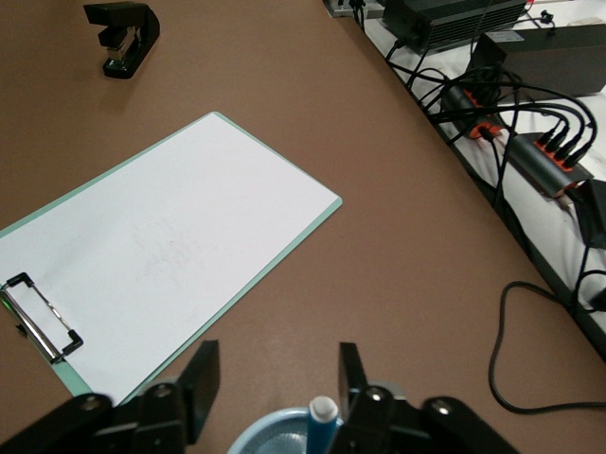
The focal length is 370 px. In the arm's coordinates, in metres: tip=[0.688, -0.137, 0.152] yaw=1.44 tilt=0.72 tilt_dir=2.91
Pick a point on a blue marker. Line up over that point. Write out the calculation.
Blue marker: at (320, 422)
Going straight down, the gripper lands at: (275, 413)
Offset right in the picture ≈ 0.022 m
Offset up in the picture ≈ -0.019 m
Picture right, in the arm's axes = (cos(yaw), sin(yaw)) = (cos(1.44), sin(1.44)) = (0.130, 0.991)
Picture up, in the arm's axes = (-sin(yaw), cos(yaw)) = (-0.991, 0.130)
Move = offset right × picture right + offset up × picture up = 0.022 × (0.130, 0.991) + (-0.019) × (-0.991, 0.130) = (0.022, 0.019) m
Target = tip + move = (0.688, -0.137) + (0.022, 0.019) = (0.710, -0.118) m
Distance to move = √(0.022² + 0.019²) = 0.029 m
Lined up before the move (within 0.02 m)? 0.029 ≥ 0.02, so no
